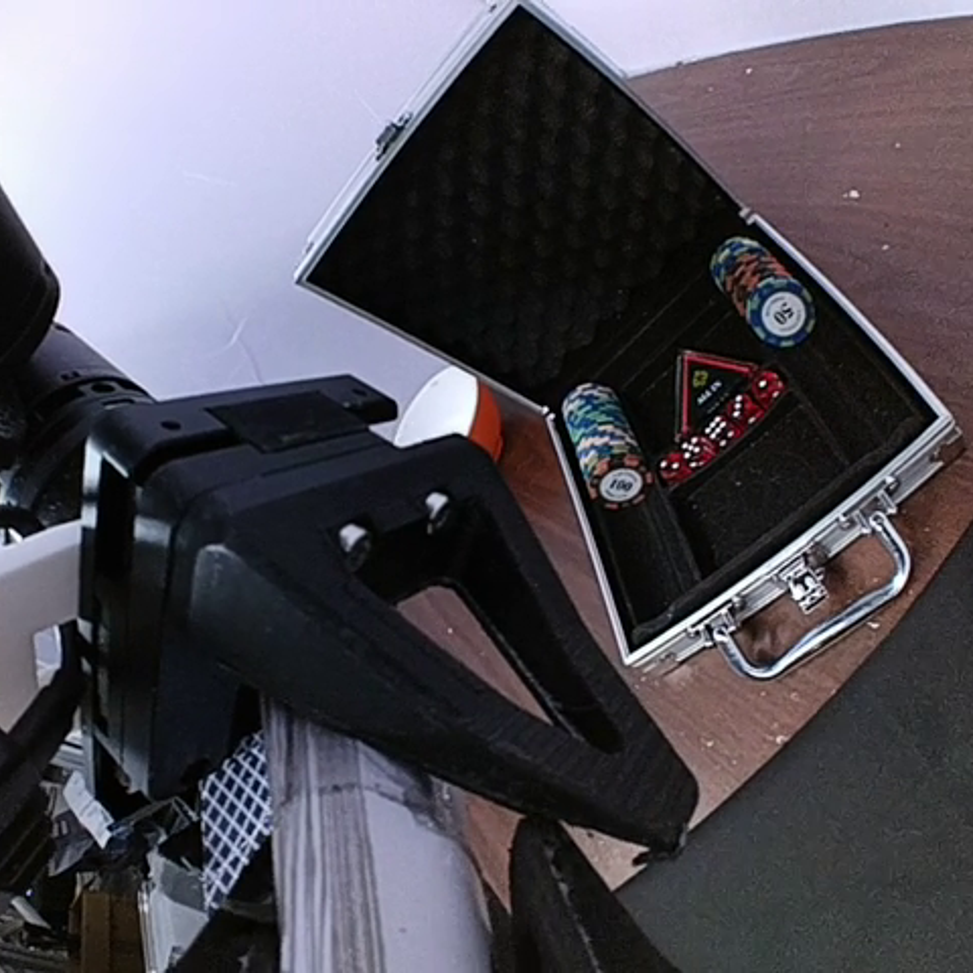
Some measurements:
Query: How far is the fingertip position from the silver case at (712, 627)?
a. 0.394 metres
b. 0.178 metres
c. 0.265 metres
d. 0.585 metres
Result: c. 0.265 metres
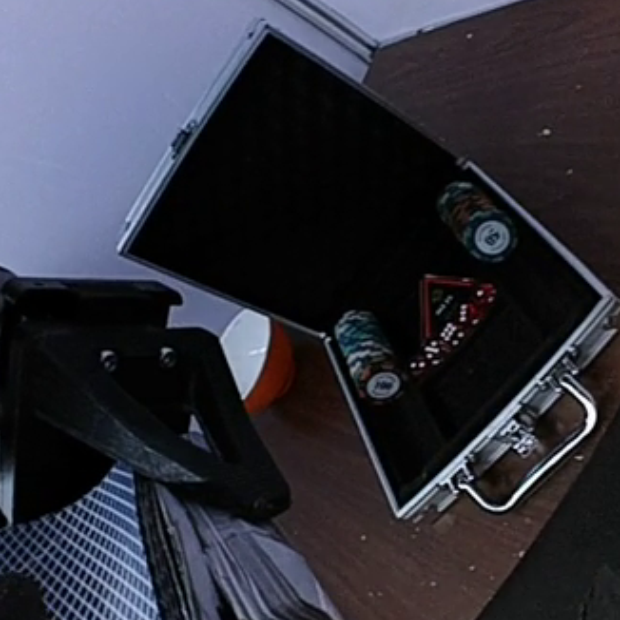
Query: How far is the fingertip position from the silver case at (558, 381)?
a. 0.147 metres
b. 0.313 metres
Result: b. 0.313 metres
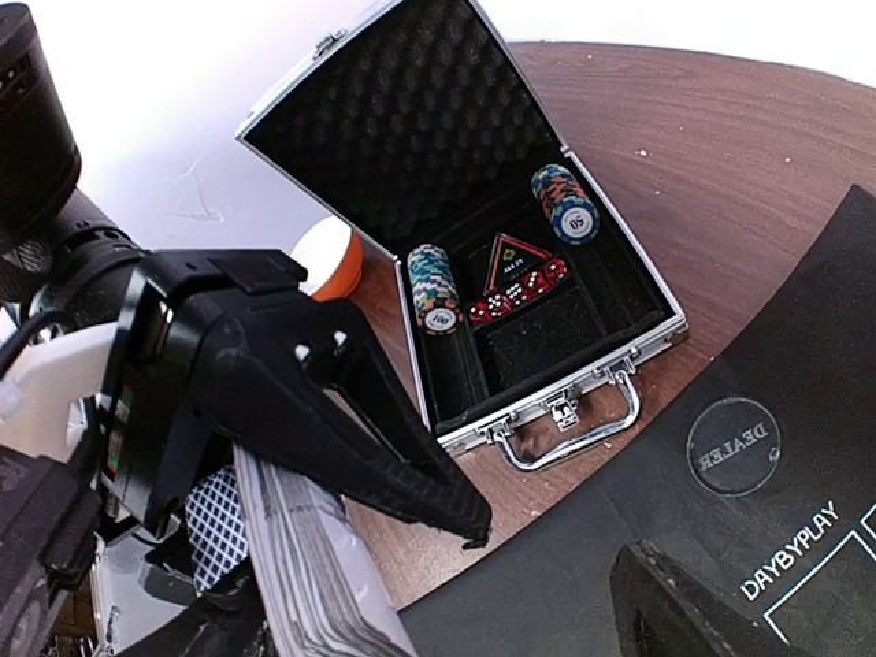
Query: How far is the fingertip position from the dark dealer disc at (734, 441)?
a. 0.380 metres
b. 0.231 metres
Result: b. 0.231 metres
